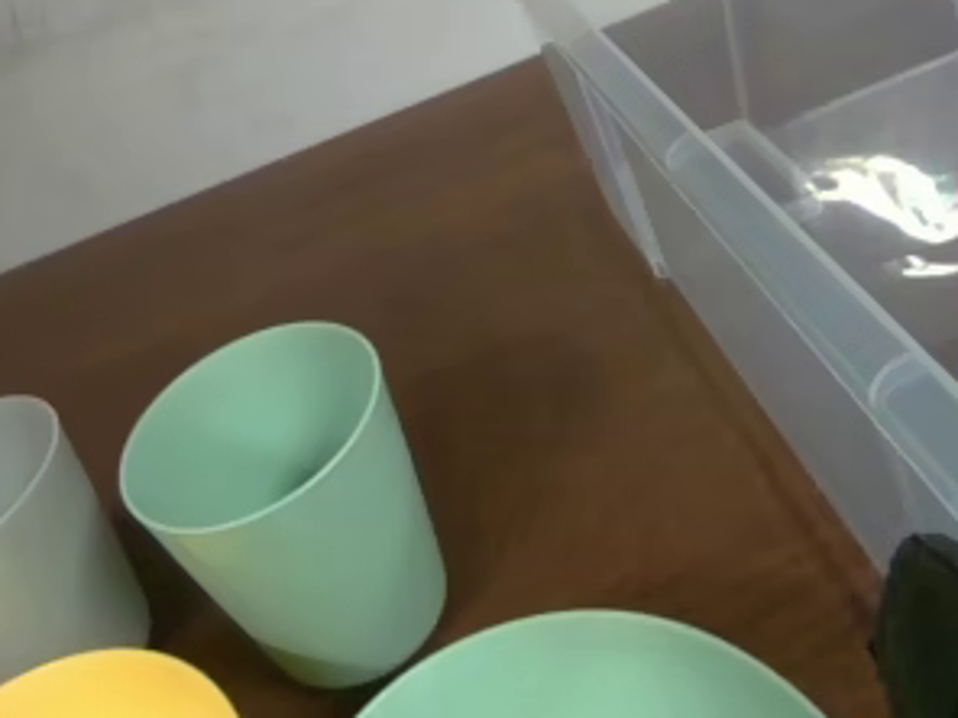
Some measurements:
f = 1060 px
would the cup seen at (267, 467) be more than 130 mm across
nope
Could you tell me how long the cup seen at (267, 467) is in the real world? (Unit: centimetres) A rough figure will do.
I'd say 10 cm.
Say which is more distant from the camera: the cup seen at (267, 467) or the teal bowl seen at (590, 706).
The cup, it's more distant.
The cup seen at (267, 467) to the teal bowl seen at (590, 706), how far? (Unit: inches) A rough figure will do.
Looks like 5 in.
